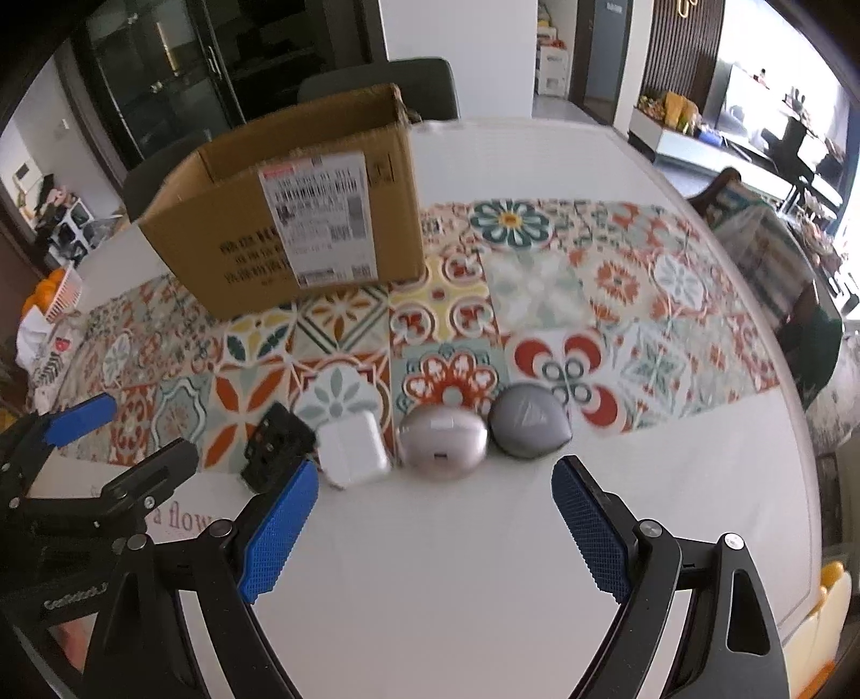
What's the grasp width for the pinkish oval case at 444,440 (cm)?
5.8cm
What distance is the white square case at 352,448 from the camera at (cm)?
21.0cm
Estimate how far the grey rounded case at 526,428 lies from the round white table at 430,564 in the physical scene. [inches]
4.5in
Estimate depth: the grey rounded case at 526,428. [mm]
210mm
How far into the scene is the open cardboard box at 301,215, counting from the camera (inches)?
8.5in
